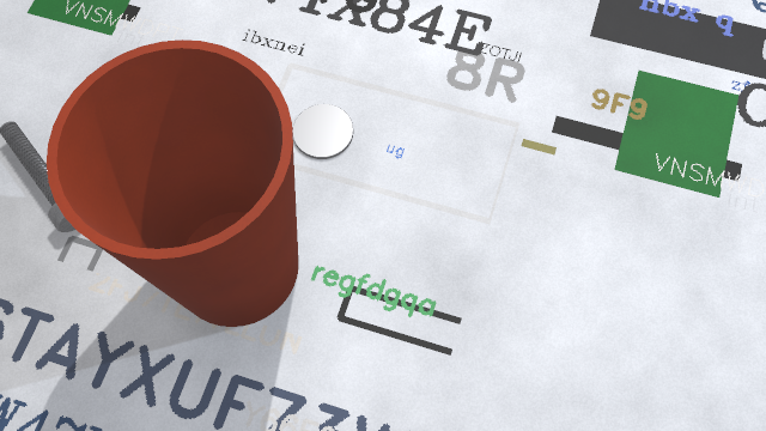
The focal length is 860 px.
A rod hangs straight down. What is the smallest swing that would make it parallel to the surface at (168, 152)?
6 deg

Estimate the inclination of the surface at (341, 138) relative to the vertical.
89 deg

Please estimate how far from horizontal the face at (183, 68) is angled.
84 deg

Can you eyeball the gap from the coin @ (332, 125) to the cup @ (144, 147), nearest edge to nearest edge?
0.031 m

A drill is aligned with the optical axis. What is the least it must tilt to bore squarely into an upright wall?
67 deg

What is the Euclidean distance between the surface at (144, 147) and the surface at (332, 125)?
0.096 m

